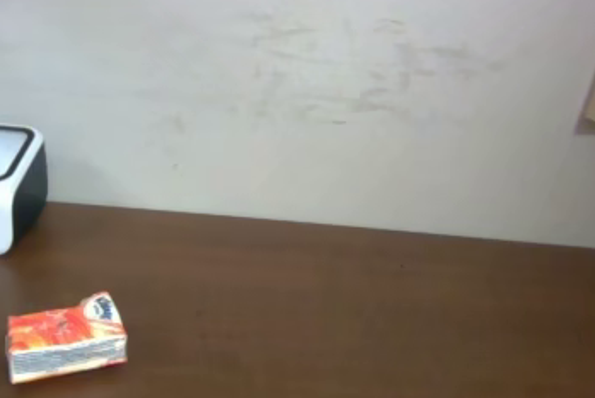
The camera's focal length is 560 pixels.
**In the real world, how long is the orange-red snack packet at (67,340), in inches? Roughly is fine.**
around 3 inches

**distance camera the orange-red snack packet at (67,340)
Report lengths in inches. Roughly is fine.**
around 14 inches

